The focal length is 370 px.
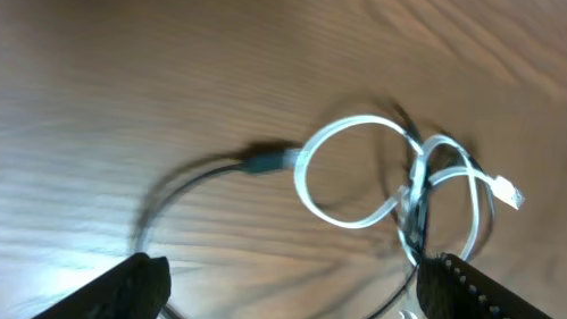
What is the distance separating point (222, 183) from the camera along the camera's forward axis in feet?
0.74

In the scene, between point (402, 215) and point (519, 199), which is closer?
point (402, 215)

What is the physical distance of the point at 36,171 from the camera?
0.591 ft

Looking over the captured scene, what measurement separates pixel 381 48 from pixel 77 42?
0.19 meters

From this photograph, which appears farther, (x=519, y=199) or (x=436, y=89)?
(x=519, y=199)

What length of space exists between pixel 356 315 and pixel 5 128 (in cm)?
27.1

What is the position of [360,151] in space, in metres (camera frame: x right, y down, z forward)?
(0.057, -0.006, 0.272)

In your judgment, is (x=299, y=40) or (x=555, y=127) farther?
(x=555, y=127)

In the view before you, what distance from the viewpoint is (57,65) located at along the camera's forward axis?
0.570ft

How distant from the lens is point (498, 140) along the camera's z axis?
35.3 cm

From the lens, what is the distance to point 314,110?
0.25m

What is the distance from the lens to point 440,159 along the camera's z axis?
31.7 cm

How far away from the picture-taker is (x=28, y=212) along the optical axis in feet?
0.60

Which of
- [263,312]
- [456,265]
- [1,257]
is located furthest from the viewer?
[263,312]

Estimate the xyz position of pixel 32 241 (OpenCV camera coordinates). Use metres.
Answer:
(-0.123, 0.040, 0.186)

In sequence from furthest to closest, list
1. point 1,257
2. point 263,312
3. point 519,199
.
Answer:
point 519,199
point 263,312
point 1,257

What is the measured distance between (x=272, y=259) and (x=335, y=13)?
0.559ft

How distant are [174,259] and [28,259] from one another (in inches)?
2.80

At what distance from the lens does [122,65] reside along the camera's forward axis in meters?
0.19

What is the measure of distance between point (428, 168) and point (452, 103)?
5.9cm

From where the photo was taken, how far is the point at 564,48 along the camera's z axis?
0.38 metres

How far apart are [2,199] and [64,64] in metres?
0.07

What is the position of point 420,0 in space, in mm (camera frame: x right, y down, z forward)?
(104, -120, 269)
